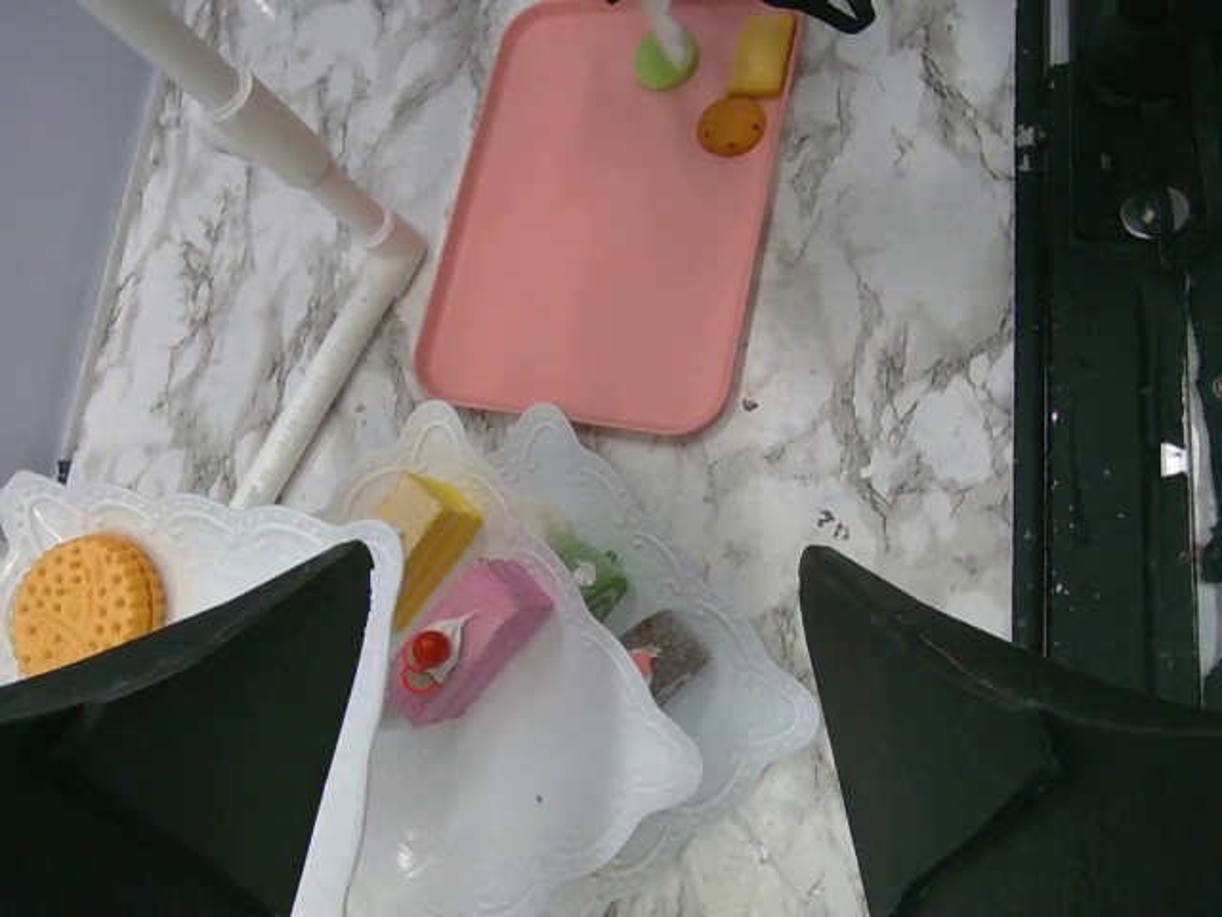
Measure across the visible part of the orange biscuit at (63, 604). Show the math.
Actual size ≈ 4.7 cm
Opposite edges: (11, 625), (155, 568)
Apparent size = sqrt((155 - 11)^2 + (625 - 568)^2) = 155 px
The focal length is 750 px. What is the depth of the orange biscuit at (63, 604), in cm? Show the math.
Depth = focal length * actual size / apparent size = 750 * 4.7 / 155 = 22.7 cm
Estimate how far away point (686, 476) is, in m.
0.443
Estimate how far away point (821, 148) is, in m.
0.459
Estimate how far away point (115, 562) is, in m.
0.213
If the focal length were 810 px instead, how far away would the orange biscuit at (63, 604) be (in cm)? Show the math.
Depth = focal length * actual size / apparent size = 810 * 4.7 / 155 = 24.6 cm
